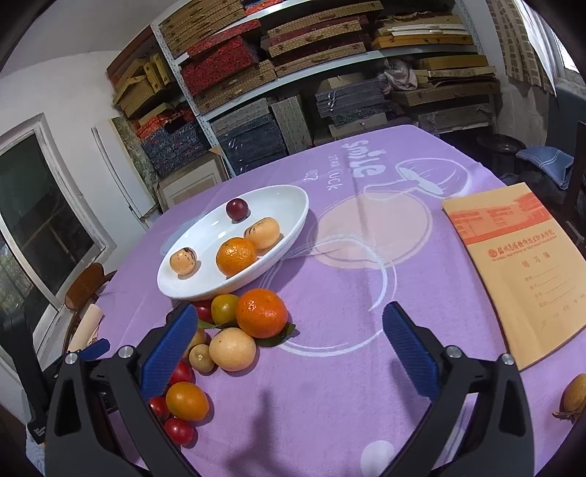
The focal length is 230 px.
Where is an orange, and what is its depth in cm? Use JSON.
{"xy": [261, 313], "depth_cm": 18.1}
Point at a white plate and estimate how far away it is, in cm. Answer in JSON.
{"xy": [285, 204], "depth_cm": 35.7}
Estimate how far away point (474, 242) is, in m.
0.170
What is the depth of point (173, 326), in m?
0.084
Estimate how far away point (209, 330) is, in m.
0.232
